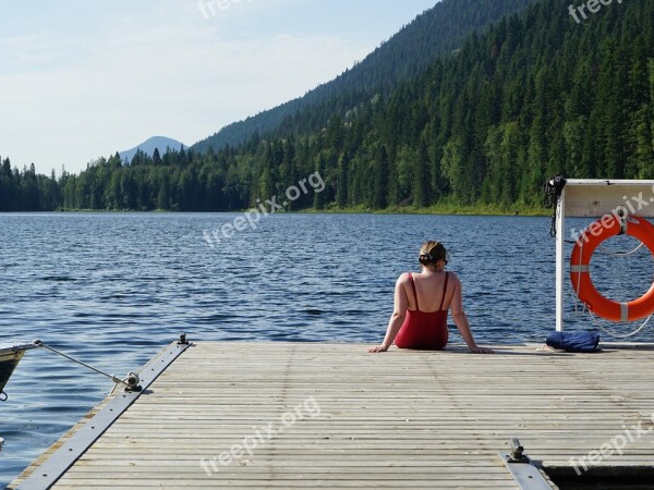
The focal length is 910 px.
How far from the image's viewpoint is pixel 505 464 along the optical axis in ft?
17.8

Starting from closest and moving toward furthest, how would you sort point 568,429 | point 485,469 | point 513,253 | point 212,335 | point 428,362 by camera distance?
point 485,469, point 568,429, point 428,362, point 212,335, point 513,253

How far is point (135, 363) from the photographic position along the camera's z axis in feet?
44.4

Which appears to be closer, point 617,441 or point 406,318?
point 617,441

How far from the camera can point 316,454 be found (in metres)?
5.64

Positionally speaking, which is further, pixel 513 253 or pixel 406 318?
pixel 513 253

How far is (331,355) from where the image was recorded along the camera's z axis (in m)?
9.48

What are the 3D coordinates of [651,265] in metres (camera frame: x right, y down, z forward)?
(13.14, 0.82, 37.35)

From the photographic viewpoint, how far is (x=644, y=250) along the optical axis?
158 ft

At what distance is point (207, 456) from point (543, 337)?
12.9 m

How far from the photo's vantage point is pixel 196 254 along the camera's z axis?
45.9 meters

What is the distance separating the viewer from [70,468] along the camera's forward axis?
528 cm

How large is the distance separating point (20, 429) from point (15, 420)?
1.23 feet

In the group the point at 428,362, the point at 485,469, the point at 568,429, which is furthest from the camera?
the point at 428,362

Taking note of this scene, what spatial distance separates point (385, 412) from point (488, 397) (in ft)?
3.28

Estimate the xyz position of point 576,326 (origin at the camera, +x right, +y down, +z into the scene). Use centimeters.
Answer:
(508, 166, 1875)

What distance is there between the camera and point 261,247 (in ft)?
170

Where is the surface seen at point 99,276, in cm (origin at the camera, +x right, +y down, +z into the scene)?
(-806, 110, 3184)

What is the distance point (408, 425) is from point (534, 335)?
464 inches

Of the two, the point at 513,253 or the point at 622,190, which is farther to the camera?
the point at 513,253

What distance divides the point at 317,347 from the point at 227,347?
100 centimetres

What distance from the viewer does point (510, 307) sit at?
22.6 metres

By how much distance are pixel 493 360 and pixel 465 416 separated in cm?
254
